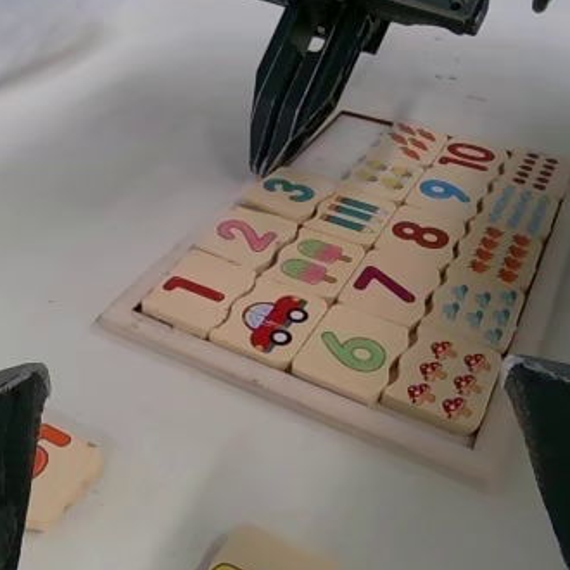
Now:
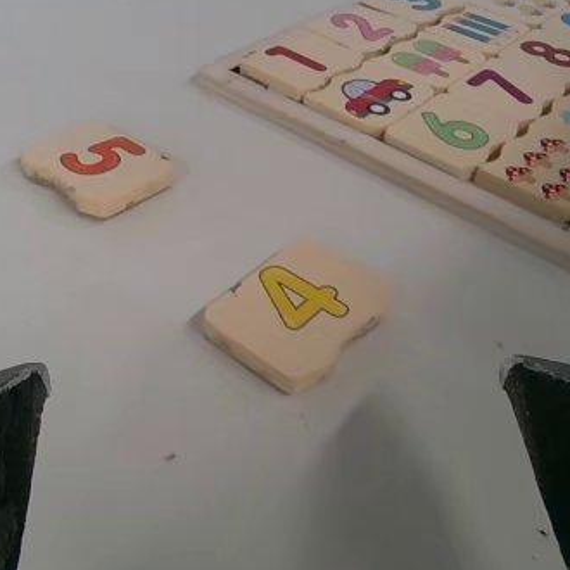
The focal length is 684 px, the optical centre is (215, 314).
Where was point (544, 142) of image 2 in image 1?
[435, 347]
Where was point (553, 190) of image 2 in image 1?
[453, 407]
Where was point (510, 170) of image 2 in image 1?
[411, 389]
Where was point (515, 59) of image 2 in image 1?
[390, 248]
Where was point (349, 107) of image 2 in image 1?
[254, 341]
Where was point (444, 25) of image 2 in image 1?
[321, 216]
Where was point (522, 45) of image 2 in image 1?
[393, 229]
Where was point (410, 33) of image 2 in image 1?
[292, 234]
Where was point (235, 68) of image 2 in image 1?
[137, 307]
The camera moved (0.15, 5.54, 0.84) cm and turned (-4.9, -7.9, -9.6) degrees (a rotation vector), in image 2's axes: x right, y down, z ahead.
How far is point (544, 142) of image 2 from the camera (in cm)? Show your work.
In image 1: (435, 347)
Lens distortion: small
Without the rotation = (435, 347) rotated by (4.9, 7.9, 9.6) degrees = (539, 335)
Disparity in y = 335 - 142 = 193 px
Pixels from centre = 335 - 314 = 21 px
Depth = (focal length · move down - pixels from centre · move ahead) / disparity = (684 · 5.54 - 21 · 0.84) / 193 = (3789.36 - 17.64) / 193 = 3771.72 / 193 = 19.5 cm
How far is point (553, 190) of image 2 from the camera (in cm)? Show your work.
In image 1: (453, 407)
Lens distortion: small
Without the rotation = (453, 407) rotated by (4.9, 7.9, 9.6) degrees = (546, 400)
Disparity in y = 400 - 190 = 210 px
Pixels from centre = 400 - 314 = 86 px
Depth = (focal length · move down - pixels from centre · move ahead) / disparity = (684 · 5.54 - 86 · 0.84) / 210 = (3789.36 - 72.24) / 210 = 3717.12 / 210 = 17.7 cm
